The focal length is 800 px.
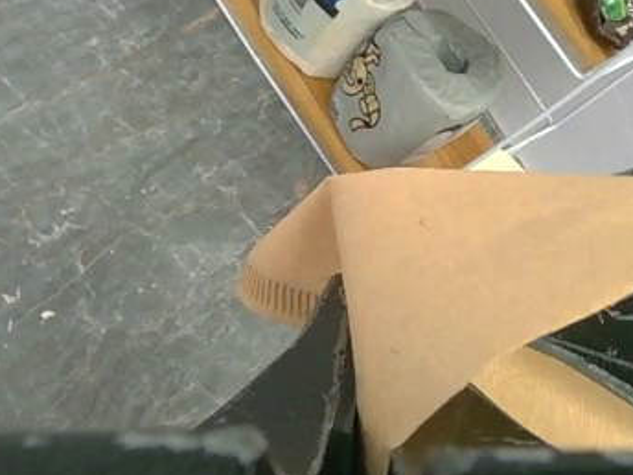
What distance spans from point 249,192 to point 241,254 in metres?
0.06

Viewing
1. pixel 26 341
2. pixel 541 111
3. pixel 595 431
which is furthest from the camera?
pixel 541 111

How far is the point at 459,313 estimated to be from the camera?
109 mm

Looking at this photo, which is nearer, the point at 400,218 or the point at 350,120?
the point at 400,218

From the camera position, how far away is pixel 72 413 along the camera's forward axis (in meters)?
0.51

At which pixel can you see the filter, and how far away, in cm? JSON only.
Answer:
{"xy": [503, 267], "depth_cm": 11.4}

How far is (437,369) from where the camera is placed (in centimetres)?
9.8

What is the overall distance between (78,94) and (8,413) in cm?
23.9

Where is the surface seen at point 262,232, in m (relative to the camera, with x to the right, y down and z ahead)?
(-0.041, -0.004, 0.631)

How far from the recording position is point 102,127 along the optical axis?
0.60 meters

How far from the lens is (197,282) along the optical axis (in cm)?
58.6

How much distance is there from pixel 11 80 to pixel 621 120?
1.794 ft

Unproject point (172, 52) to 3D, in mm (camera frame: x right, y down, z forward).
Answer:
(-119, -154, 662)

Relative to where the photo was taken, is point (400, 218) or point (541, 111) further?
point (541, 111)

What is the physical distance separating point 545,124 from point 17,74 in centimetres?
47.8

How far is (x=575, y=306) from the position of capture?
0.360 feet

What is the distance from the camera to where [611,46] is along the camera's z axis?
501 mm

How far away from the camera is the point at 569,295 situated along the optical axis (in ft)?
0.36
